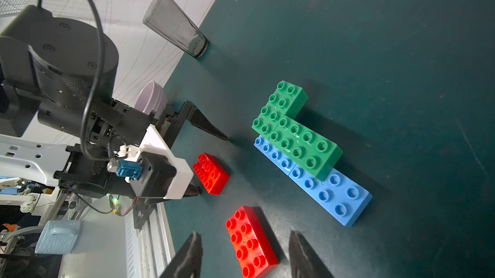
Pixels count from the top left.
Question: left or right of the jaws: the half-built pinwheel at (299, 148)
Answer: Right

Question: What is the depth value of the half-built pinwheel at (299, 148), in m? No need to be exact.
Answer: 0.17m

